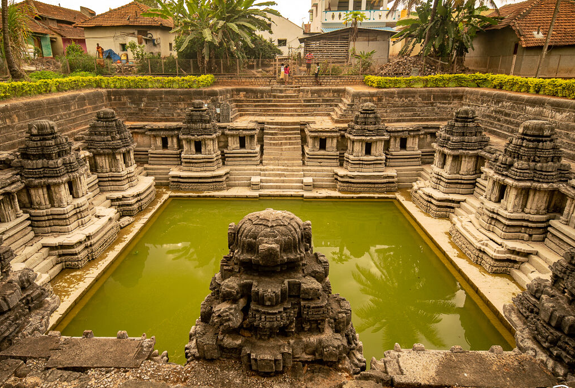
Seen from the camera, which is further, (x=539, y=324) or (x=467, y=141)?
(x=467, y=141)

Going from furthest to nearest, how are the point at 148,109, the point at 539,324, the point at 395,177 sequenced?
the point at 148,109, the point at 395,177, the point at 539,324

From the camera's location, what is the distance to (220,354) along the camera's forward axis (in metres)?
4.09

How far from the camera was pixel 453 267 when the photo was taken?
7810 millimetres

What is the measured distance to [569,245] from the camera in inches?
275

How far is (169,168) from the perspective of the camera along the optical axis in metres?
12.2

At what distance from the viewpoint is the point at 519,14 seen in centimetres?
1610

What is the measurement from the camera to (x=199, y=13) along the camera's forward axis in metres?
17.0

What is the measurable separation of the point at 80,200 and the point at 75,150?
2.25m

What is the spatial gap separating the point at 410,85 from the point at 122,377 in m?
15.5

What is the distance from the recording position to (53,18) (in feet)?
82.6

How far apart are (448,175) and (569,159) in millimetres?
2831

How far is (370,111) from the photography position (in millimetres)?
11558

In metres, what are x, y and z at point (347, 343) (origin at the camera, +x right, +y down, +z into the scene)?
(0.79, 1.97, 4.64)

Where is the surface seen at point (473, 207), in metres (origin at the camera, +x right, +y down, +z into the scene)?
(5.01, 0.34, 9.48)

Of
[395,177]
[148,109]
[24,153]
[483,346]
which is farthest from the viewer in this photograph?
[148,109]

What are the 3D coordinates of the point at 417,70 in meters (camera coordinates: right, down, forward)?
(6.52, -6.25, 17.18)

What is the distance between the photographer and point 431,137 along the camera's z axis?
507 inches

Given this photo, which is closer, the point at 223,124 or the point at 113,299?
the point at 113,299

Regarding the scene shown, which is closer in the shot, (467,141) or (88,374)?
(88,374)

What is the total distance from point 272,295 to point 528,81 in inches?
491

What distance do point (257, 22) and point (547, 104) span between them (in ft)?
47.7

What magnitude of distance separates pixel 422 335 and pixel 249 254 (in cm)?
366
